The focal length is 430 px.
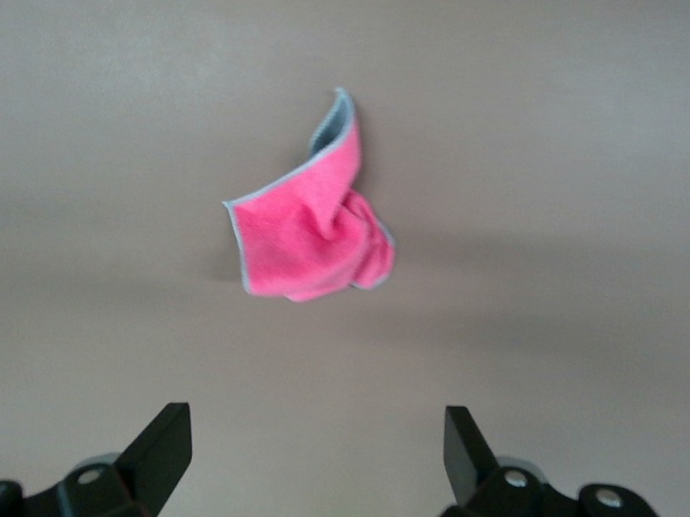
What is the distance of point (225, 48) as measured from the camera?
1.306 ft

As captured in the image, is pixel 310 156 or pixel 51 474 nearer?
pixel 310 156

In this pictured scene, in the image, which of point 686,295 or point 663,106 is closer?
point 663,106

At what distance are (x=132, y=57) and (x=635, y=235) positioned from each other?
52.7cm

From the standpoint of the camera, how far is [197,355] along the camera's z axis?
0.486 meters

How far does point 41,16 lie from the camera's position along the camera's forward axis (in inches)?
15.52

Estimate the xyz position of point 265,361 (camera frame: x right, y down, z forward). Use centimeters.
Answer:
(-8.9, 11.6, 48.7)

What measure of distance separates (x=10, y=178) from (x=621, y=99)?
605mm

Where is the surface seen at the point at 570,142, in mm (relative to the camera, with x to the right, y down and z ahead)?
(219, -113, 414)

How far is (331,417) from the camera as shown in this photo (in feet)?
1.655

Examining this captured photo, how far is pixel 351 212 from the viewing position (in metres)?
0.409

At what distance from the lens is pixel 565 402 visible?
493 mm

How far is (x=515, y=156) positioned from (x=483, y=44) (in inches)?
4.28

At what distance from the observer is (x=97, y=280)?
0.464 metres

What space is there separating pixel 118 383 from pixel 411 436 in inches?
13.67

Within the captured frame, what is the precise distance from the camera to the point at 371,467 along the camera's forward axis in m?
0.523

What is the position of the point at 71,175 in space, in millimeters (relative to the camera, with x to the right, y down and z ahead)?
(-275, -83, 433)

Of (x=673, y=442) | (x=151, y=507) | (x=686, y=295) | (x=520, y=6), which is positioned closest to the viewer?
(x=151, y=507)

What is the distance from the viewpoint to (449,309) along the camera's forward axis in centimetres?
46.5

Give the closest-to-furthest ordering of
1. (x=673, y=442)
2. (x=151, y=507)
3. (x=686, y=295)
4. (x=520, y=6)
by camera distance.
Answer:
1. (x=151, y=507)
2. (x=520, y=6)
3. (x=686, y=295)
4. (x=673, y=442)

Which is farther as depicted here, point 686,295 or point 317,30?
point 686,295

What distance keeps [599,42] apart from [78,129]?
0.500 meters

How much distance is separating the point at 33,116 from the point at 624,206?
23.30 inches
